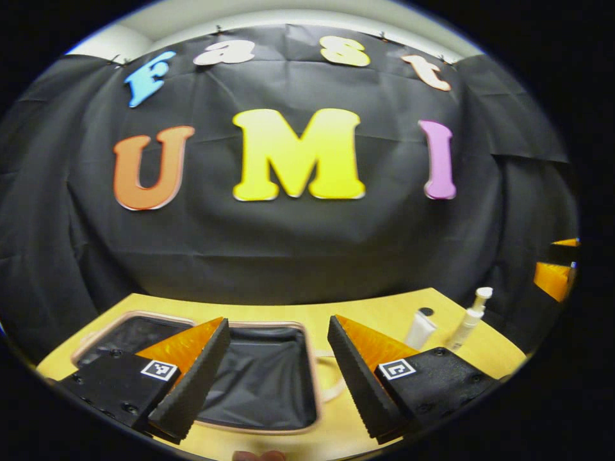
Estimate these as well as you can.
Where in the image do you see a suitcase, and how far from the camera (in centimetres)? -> (260, 385), 24.4 centimeters
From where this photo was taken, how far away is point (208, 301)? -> 52.2 centimeters
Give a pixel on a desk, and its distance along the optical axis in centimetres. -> (375, 314), 49.2 centimeters
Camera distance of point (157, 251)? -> 47.4 centimeters
